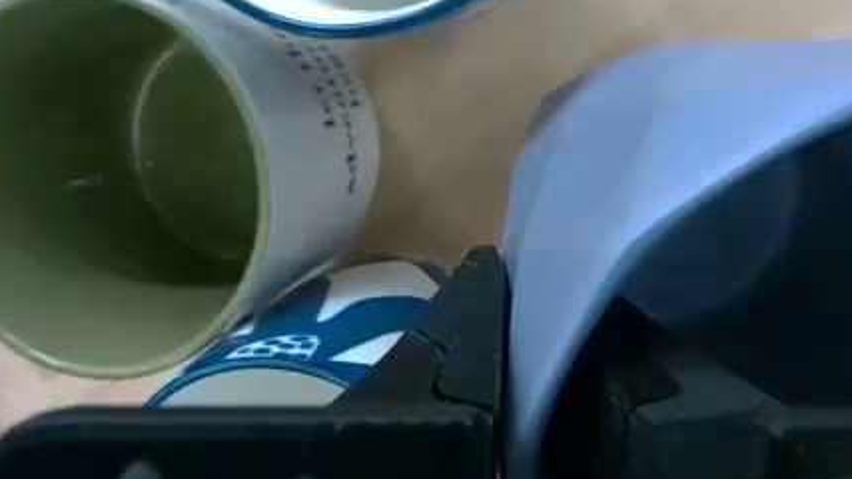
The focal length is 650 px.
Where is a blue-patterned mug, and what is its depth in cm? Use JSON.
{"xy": [304, 350], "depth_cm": 13.5}
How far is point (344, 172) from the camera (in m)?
0.184
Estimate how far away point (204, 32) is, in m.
0.141
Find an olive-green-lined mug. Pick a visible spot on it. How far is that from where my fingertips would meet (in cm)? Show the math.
Where the fingertips would meet: at (524, 280), depth ~ 11.0 cm
Olive-green-lined mug: at (144, 138), depth ~ 22.6 cm
Ahead = object depth - fingertip depth = 22.6 - 11.0 = 11.6 cm
Right of the fingertips ~ -12.3 cm
Down from the fingertips ~ -2.9 cm
Distance = sqrt(ahead**2 + right**2 + down**2) = sqrt(11.6**2 + (-12.3)**2 + (-2.9)**2) = 17.2 cm
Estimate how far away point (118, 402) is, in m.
0.315
